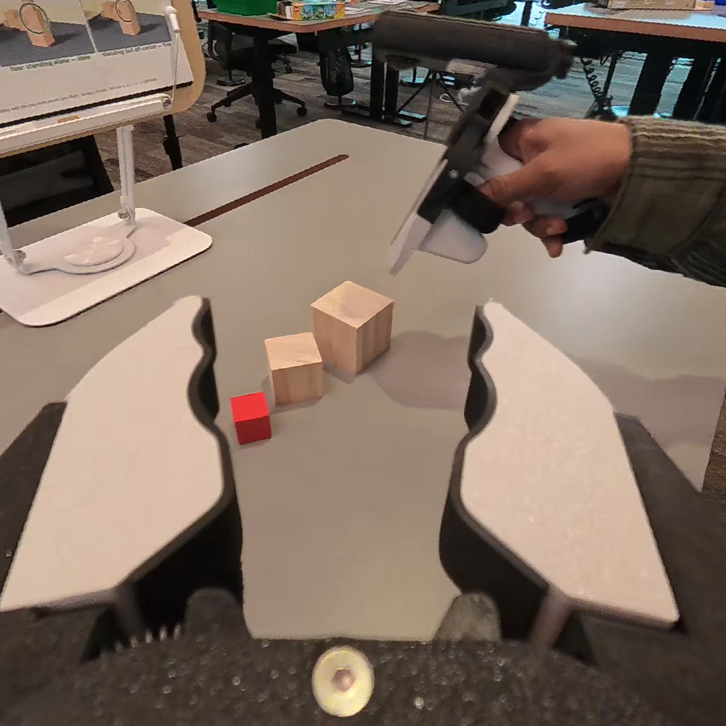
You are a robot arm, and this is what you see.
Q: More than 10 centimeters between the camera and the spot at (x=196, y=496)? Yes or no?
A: no
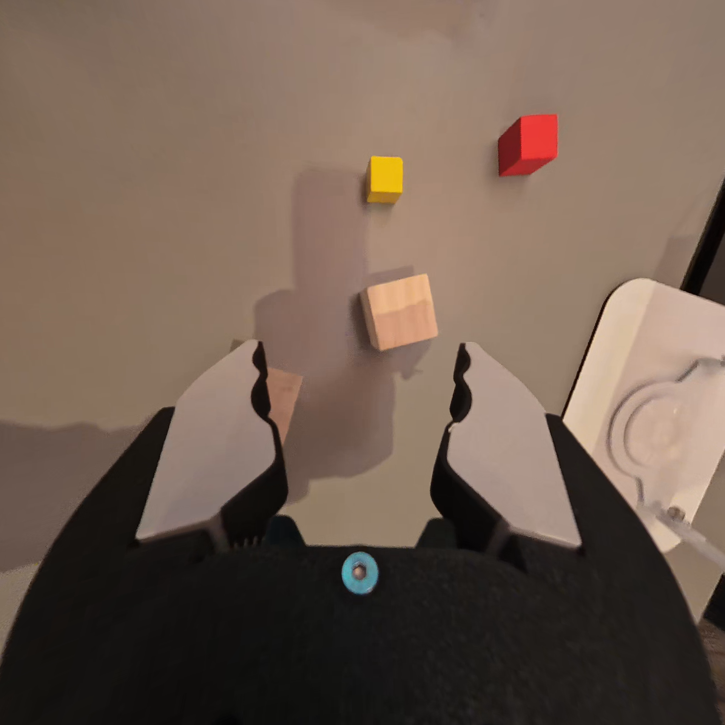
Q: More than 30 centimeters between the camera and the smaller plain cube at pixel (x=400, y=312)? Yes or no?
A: no
